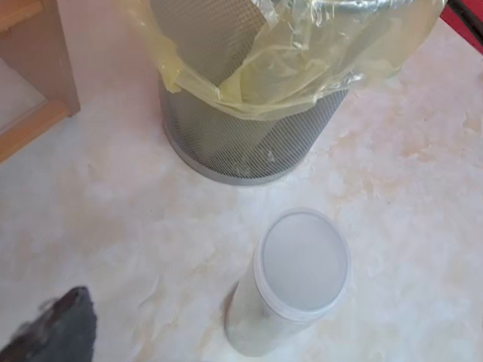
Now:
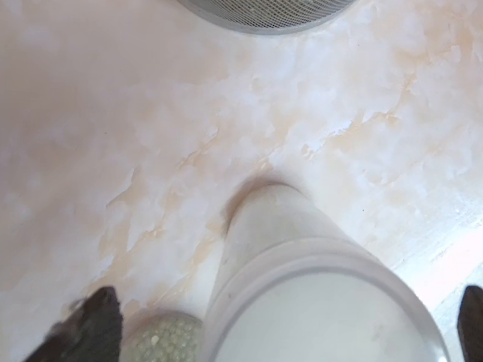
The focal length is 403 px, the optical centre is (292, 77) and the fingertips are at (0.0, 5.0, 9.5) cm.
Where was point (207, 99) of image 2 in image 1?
[208, 228]
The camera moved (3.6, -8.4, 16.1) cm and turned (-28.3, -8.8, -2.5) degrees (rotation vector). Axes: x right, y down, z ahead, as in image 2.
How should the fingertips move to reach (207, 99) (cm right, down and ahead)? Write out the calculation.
Match in image 1: (208, 228)
Lens distortion: small, but non-square pixels can throw off triangulation
Depth ~ 26.4 cm
Right of the camera = (x - centre x) * depth / focal length = (207 - 292) * 26.4 / 403 = -5.6 cm
Down from the camera = (y - centre y) * depth / focal length = (99 - 77) * 26.4 / 403 = 1.4 cm
From the fingertips = (right, down, depth) - fingertips = (-5.6, 1.4, 26.4) - (0.0, 5.0, 9.5) = (-5.6, -3.6, 16.9) cm
Is that point where the fingertips would close? no
